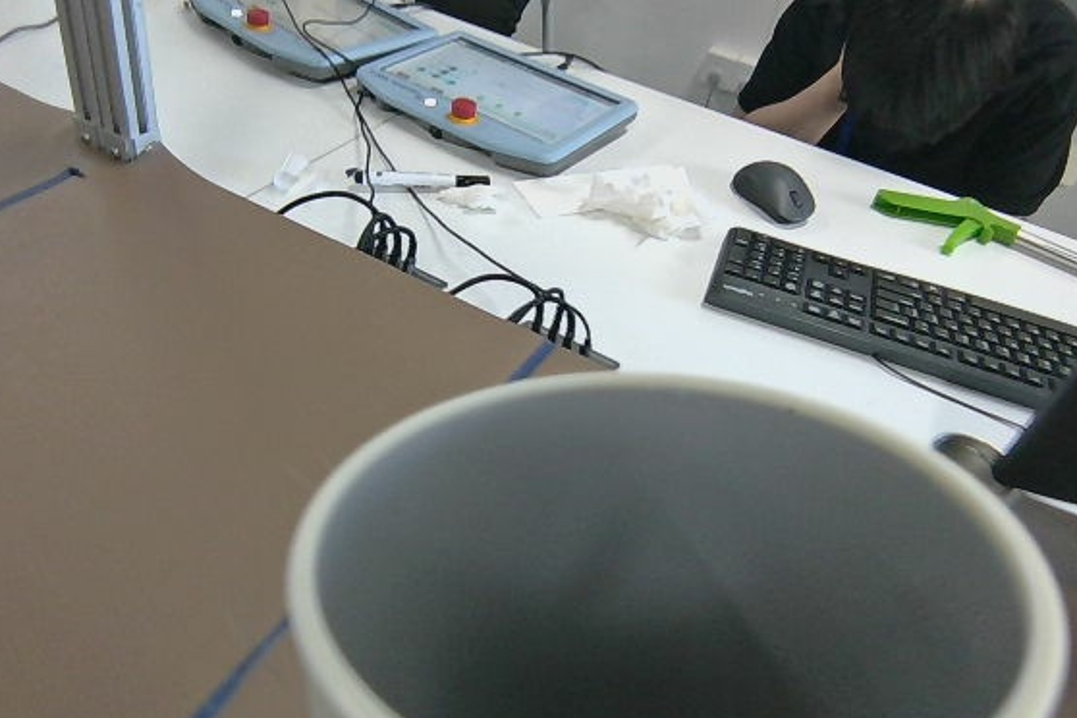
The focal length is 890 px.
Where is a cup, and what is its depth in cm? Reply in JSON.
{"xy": [610, 589], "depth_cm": 14.7}
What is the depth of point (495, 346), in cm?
61.3
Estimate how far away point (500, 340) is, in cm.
61.9
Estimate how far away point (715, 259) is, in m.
0.924
